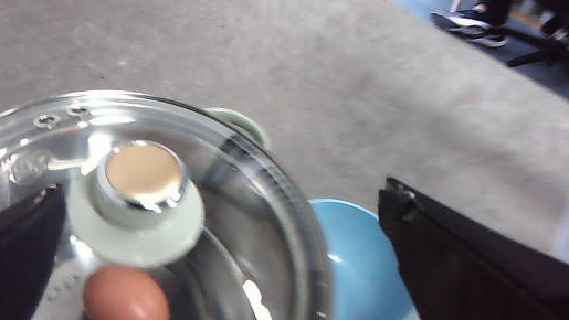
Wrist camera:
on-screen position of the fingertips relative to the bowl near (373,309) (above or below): above
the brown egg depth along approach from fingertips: 14.3 centimetres
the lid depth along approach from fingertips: 16.4 centimetres
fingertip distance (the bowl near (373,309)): 3.9 centimetres
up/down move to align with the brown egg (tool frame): down: 16.0 centimetres
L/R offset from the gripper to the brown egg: left: 6.2 centimetres
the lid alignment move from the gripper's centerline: right: 1.6 centimetres, then down: 17.4 centimetres
